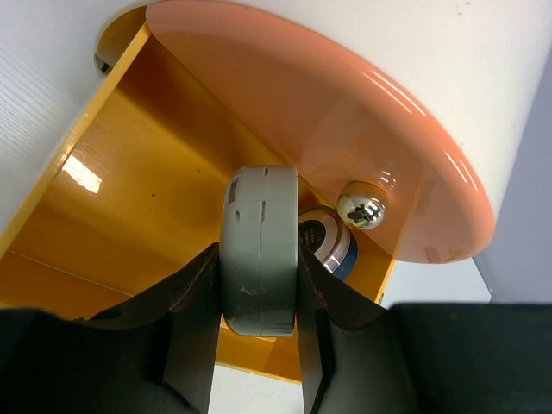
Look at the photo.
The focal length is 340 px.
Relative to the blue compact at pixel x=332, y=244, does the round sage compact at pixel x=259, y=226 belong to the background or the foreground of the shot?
the foreground
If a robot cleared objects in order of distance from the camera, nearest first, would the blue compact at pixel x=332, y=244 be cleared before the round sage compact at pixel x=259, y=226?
no
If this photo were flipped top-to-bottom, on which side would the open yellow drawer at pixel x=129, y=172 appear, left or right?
left
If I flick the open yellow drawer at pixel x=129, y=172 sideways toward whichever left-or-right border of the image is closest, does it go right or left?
left
